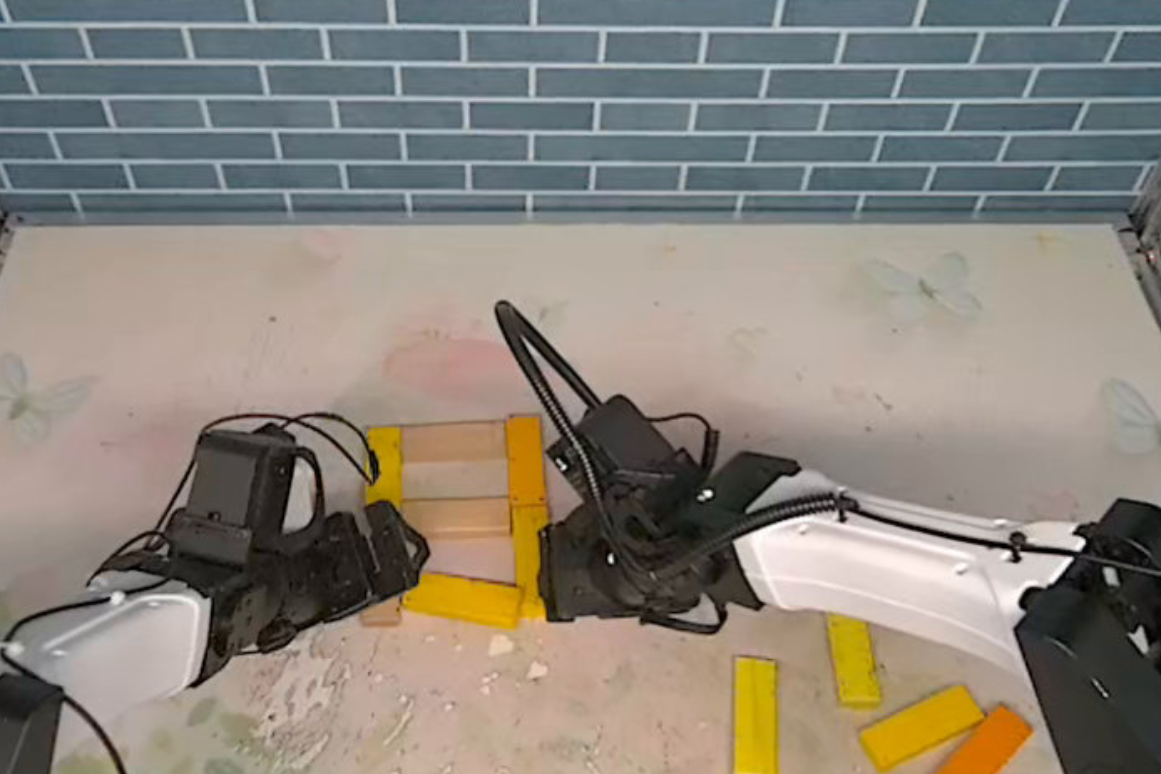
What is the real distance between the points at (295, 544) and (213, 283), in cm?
44.0
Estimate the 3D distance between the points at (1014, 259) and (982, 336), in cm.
11.8
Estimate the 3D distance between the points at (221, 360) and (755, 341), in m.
0.493
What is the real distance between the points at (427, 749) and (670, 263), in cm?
53.0
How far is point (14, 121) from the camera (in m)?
1.172
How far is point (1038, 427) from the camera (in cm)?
108.0
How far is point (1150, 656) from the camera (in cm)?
55.5
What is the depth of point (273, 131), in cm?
119.5
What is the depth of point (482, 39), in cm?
110.7
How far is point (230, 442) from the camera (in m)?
0.750
